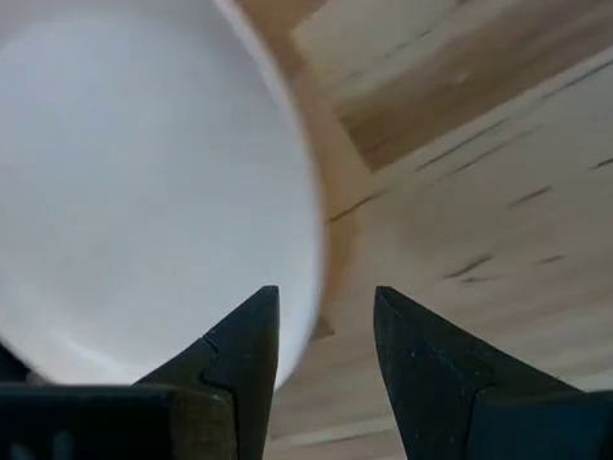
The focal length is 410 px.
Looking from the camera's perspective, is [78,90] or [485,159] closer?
[485,159]

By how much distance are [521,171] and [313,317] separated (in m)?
0.075

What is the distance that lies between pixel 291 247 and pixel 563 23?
0.305ft

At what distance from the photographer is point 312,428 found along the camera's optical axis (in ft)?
0.570

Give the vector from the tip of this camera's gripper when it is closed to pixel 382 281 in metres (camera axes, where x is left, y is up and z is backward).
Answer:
(-0.018, 0.003, -0.024)

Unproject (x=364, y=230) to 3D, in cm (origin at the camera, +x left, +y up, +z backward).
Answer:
(-1.8, 0.0, -12.9)

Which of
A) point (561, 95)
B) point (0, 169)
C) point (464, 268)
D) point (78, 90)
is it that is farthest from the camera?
point (0, 169)

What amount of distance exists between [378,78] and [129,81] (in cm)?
8.3

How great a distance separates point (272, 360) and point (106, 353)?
138 millimetres

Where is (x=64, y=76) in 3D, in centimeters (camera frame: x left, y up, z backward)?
(8.6, 5.5, -14.4)

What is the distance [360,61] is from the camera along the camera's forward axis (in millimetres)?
109

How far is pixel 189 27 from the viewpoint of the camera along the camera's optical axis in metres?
0.119

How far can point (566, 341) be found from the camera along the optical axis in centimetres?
12.1

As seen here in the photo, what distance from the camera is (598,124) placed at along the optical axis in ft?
0.319

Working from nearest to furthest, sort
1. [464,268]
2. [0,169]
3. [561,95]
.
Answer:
[561,95], [464,268], [0,169]

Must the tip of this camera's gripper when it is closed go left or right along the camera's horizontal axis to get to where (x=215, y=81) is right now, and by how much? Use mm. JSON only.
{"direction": "left", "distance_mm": 34}

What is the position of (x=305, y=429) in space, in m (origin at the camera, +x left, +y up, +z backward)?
(0.000, -0.085, -0.175)

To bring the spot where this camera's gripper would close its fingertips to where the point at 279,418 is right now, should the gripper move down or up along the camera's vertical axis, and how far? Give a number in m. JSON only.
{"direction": "down", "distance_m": 0.062}

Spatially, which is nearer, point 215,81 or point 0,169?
point 215,81

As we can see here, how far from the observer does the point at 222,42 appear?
11.7 centimetres

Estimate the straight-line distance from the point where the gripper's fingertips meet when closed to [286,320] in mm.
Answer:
39

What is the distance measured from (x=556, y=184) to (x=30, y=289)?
222mm

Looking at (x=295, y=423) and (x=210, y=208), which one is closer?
(x=210, y=208)

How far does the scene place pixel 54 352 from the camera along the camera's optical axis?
194 millimetres

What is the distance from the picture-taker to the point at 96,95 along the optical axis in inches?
5.61

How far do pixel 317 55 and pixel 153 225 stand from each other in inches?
3.51

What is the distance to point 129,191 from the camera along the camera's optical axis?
6.10 inches
